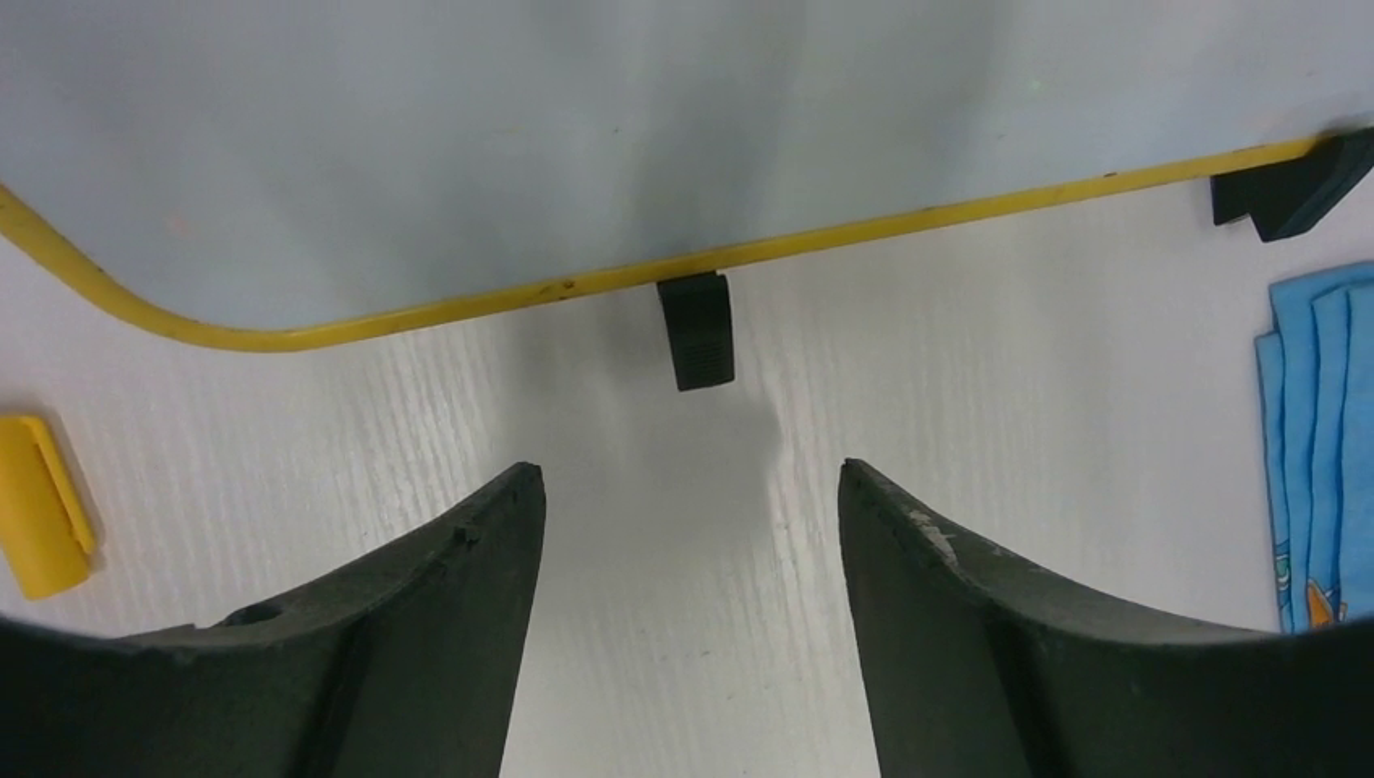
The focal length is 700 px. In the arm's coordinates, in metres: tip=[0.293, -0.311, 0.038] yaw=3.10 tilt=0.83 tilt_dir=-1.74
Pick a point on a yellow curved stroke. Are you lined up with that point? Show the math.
Yellow curved stroke: pixel (31, 234)
Where the gripper would land, going straight down: (674, 458)
Error right in the image ≈ -0.100 m
Error up in the image ≈ 0.045 m
Image right, in the arm's axes = (cos(yaw), sin(yaw)) = (cos(3.10), sin(3.10)) = (-0.999, 0.042)
Image up, in the arm's axes = (-sin(yaw), cos(yaw)) = (-0.042, -0.999)
Move = error right × image right + error up × image up = -0.100 × (-0.999, 0.042) + 0.045 × (-0.042, -0.999) = (0.098, -0.049) m
New position = tip + move = (0.293, -0.311) + (0.098, -0.049) = (0.391, -0.360) m
Distance to move = √(0.098² + (-0.049)²) = 0.110 m
Lined up (within 0.02 m)? 0.110 ≥ 0.02, so no
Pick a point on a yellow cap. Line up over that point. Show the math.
Yellow cap: pixel (44, 530)
Where the gripper would land, going straight down: (674, 458)
Error right in the image ≈ -0.140 m
Error up in the image ≈ -0.012 m
Image right, in the arm's axes = (cos(yaw), sin(yaw)) = (cos(3.10), sin(3.10)) = (-0.999, 0.042)
Image up, in the arm's axes = (-sin(yaw), cos(yaw)) = (-0.042, -0.999)
Move = error right × image right + error up × image up = -0.140 × (-0.999, 0.042) + (-0.012) × (-0.042, -0.999) = (0.140, 0.006) m
New position = tip + move = (0.293, -0.311) + (0.140, 0.006) = (0.433, -0.305) m
Distance to move = √(0.140² + 0.006²) = 0.140 m
Already lined up (within 0.02 m)? 0.140 ≥ 0.02, so no
